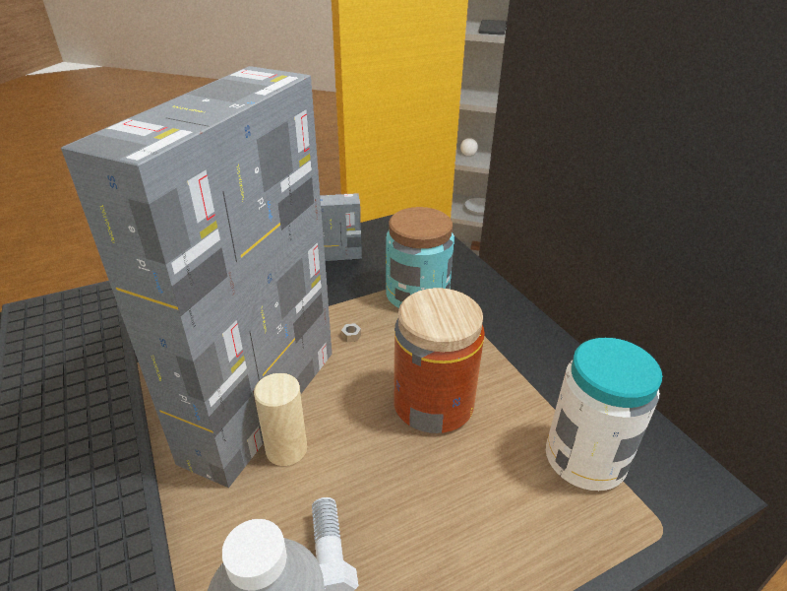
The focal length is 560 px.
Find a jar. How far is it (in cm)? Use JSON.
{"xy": [602, 413], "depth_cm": 42.3}
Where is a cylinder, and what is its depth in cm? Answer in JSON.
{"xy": [281, 419], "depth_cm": 46.2}
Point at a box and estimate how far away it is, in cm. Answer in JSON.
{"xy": [341, 227], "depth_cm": 73.1}
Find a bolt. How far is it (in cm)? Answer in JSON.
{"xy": [331, 548], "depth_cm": 41.4}
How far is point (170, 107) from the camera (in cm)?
37.5
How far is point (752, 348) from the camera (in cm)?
59.4
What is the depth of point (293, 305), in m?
0.506
